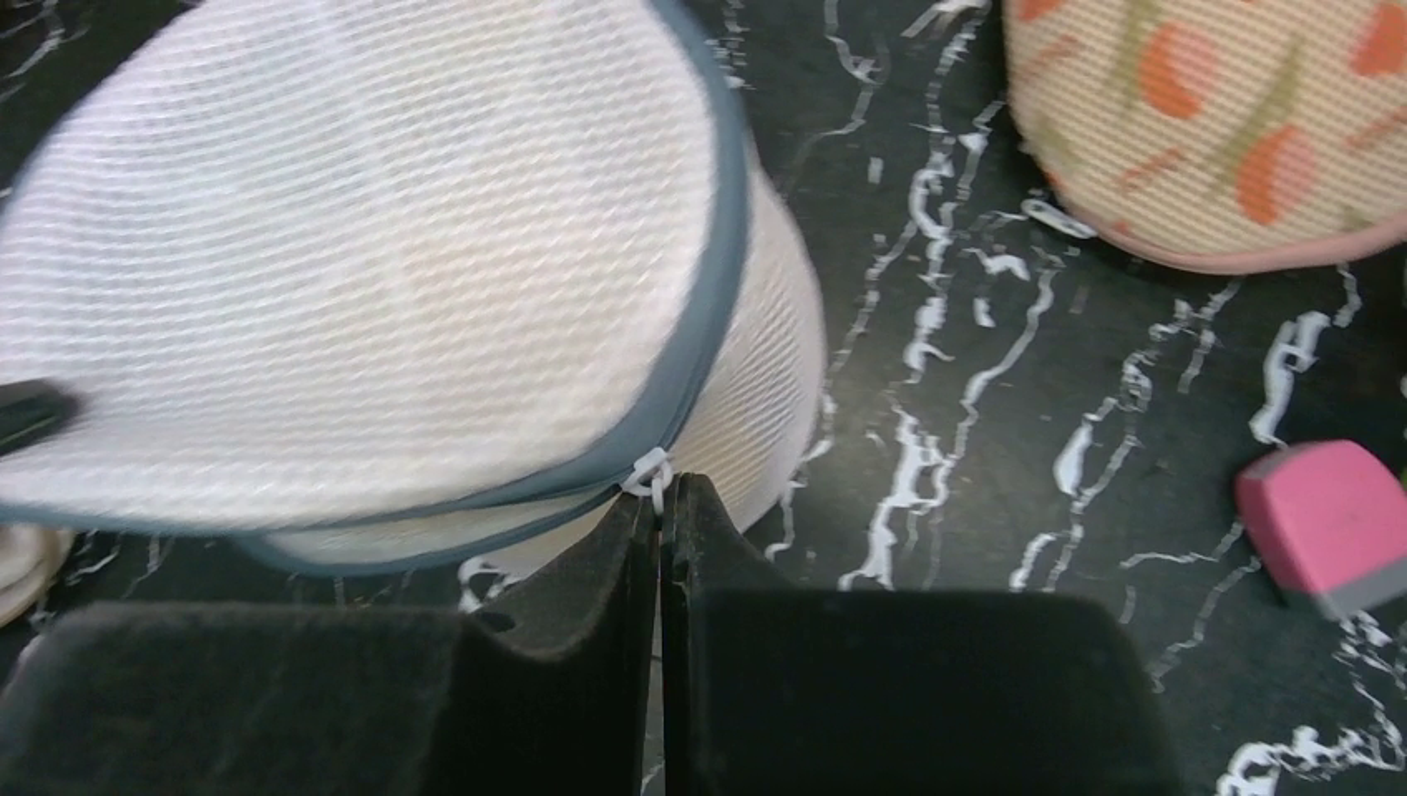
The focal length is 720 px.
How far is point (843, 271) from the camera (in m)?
0.28
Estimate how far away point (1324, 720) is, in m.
0.25
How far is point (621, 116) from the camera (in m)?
0.14
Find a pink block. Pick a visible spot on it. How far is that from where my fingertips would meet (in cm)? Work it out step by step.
Where the fingertips would meet: pixel (664, 488), depth ≈ 14.9 cm
Pink block: pixel (1328, 523), depth ≈ 23.6 cm
Forward = object depth - fingertip depth = 23.6 - 14.9 = 8.7 cm
Right of the fingertips ≈ 21.6 cm
Down from the fingertips ≈ 2.2 cm
Straight-line distance = √(forward² + right² + down²) = √(8.7² + 21.6² + 2.2²) = 23.4 cm
